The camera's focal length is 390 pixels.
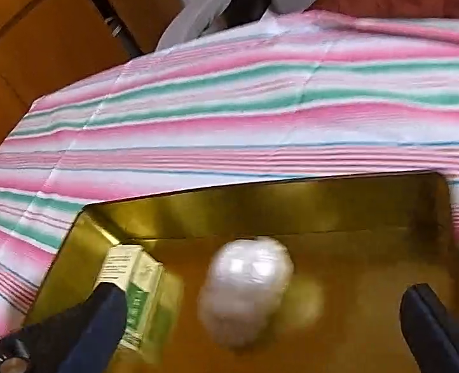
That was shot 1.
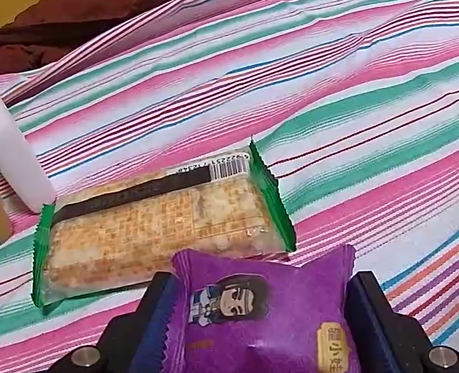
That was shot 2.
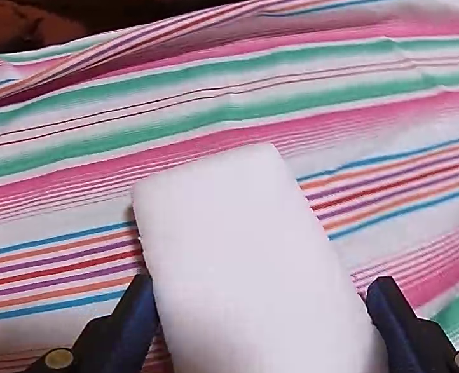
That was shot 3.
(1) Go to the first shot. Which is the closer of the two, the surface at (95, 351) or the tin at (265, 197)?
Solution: surface at (95, 351)
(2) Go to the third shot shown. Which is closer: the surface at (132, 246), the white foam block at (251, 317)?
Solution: white foam block at (251, 317)
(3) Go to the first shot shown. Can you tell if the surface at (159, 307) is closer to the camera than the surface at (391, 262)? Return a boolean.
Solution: False
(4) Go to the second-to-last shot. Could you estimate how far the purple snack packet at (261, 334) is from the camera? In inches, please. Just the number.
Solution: 3.6
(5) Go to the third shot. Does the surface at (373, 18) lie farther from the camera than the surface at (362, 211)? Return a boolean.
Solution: True
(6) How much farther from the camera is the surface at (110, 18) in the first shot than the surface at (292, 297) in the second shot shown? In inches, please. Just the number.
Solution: 38.7
